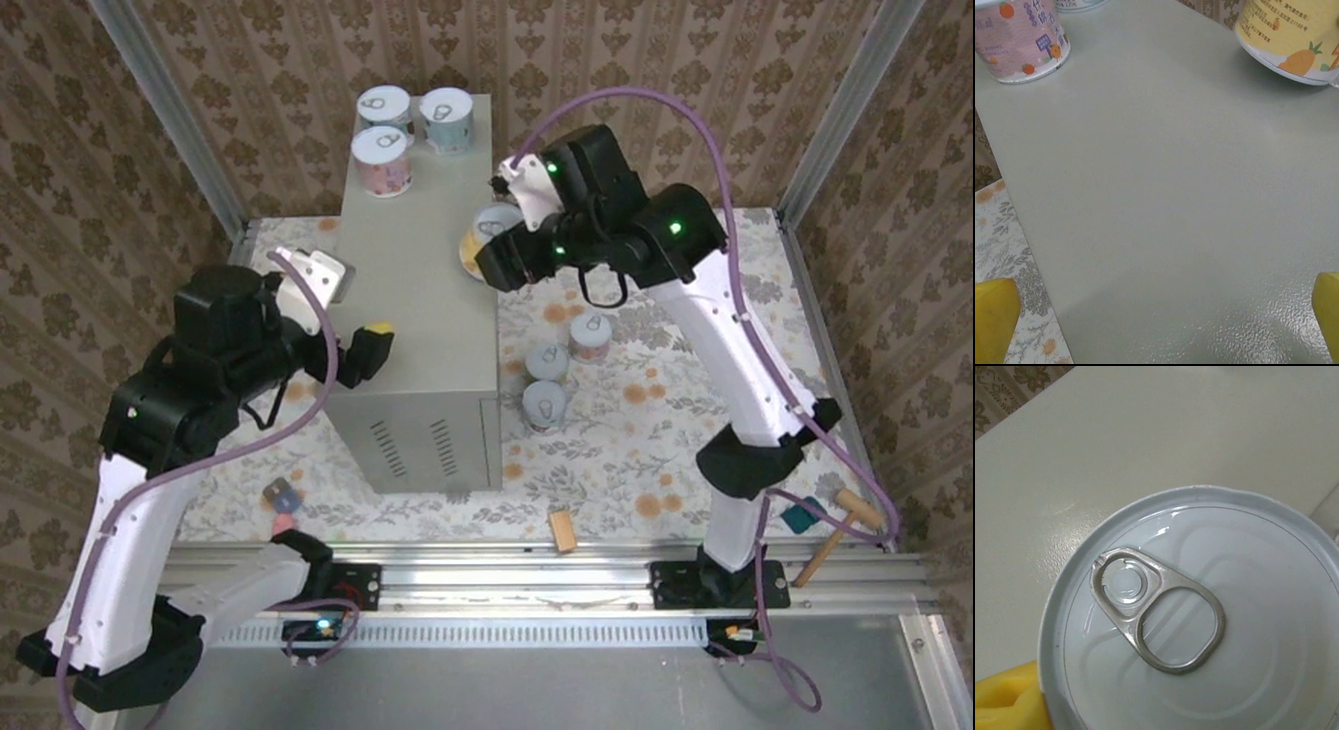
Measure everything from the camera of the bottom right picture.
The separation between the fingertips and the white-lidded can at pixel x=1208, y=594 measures 2.5 cm.
